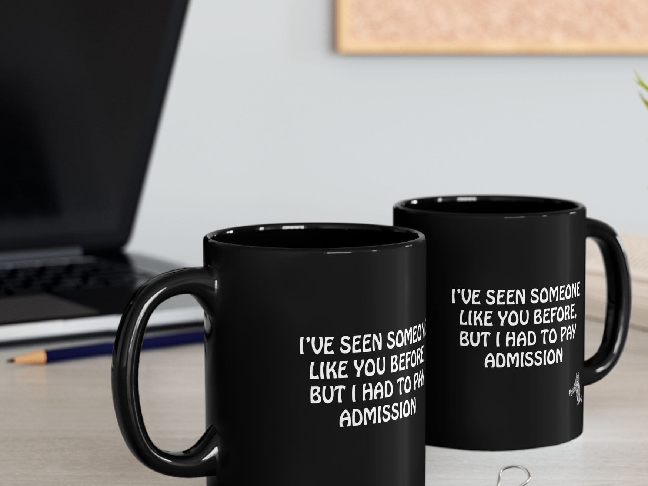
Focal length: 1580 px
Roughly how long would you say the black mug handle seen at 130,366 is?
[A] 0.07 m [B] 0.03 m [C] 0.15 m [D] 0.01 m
A
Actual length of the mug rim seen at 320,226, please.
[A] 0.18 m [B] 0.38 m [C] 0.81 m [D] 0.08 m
D
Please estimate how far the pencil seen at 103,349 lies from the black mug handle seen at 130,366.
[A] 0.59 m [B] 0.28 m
B
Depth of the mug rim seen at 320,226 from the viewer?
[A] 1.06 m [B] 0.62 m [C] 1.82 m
B
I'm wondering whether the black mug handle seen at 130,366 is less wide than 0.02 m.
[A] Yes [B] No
B
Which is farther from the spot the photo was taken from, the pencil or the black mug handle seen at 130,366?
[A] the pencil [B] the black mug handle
A
